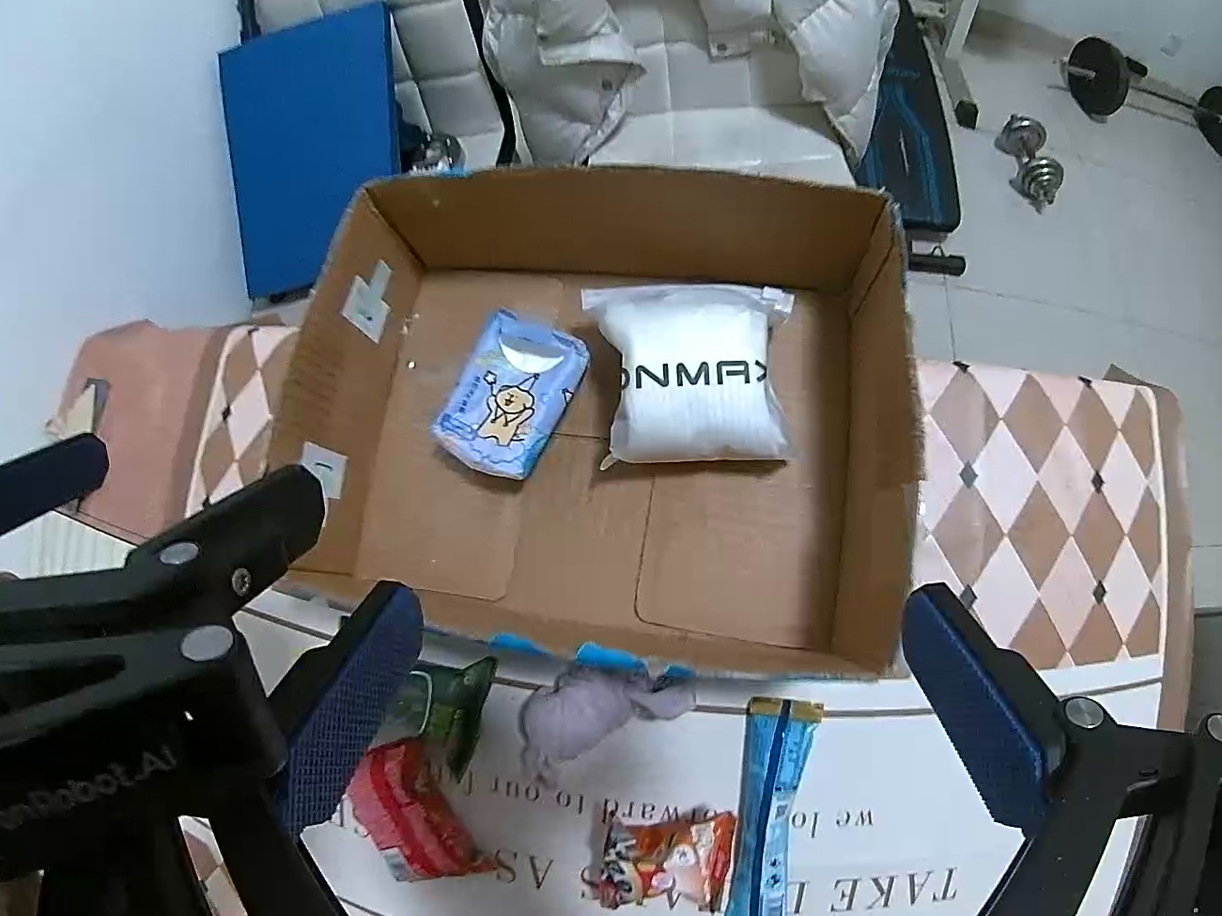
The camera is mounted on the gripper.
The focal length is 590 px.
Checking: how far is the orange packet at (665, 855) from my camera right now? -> around 27.0 cm
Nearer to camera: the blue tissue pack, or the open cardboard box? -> the open cardboard box
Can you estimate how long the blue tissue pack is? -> around 9.6 cm
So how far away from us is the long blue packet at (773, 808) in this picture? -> around 27.5 cm
